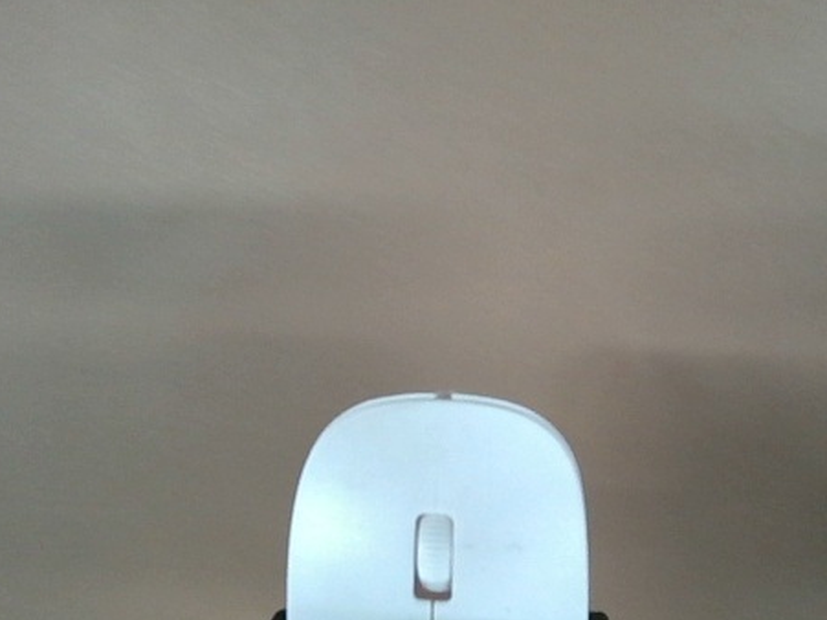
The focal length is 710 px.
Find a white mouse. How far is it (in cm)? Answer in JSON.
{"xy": [439, 549], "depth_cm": 13.2}
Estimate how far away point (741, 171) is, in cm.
21.3
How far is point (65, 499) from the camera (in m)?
0.28
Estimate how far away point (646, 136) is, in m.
0.21
